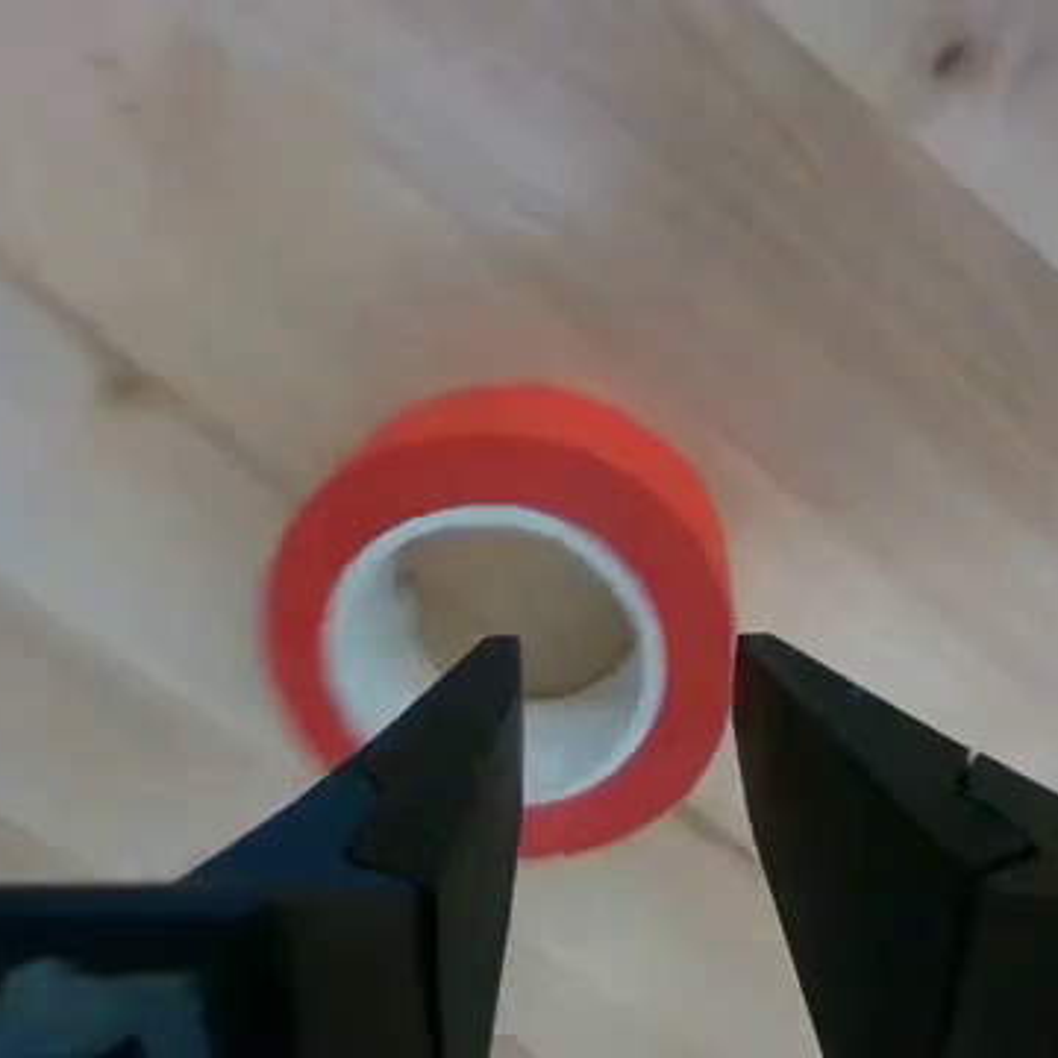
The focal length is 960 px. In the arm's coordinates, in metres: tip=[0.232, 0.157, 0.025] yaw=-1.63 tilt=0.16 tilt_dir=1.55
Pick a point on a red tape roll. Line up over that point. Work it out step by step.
Red tape roll: at (498, 612)
Where the gripper would land: (660, 642)
Gap right in the picture ≈ -0.027 m
Gap up in the picture ≈ -0.009 m (as if seen from straight overhead; perspective puts the point's pixel above the landing spot)
Picture right, in the arm's axes = (cos(yaw), sin(yaw)) = (cos(-1.63), sin(-1.63)) = (-0.059, -0.998)
Picture up, in the arm's axes = (-sin(yaw), cos(yaw)) = (0.998, -0.059)
Move = gap right × picture right + gap up × picture up = -0.027 × (-0.059, -0.998) + (-0.009) × (0.998, -0.059) = (-0.007, 0.027) m
New position = tip + move = (0.232, 0.157) + (-0.007, 0.027) = (0.225, 0.184) m
Length of the move = √((-0.007)² + 0.027²) = 0.028 m
Lined up already (within 0.02 m)? 0.028 ≥ 0.02, so no
